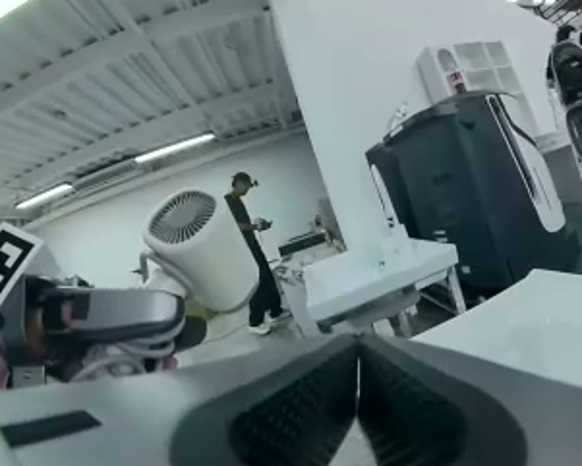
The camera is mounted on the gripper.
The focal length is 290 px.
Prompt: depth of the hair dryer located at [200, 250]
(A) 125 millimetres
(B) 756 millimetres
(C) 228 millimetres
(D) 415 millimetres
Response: C

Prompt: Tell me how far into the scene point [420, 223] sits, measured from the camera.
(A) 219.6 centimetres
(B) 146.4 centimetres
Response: B

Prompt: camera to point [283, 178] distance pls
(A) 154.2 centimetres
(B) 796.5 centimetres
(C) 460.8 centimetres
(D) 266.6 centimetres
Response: C

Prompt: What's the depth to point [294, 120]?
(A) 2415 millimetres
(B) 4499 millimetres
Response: B

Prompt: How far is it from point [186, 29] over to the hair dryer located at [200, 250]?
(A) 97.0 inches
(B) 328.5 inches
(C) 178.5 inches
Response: A

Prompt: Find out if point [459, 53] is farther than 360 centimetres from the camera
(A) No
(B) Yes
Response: A

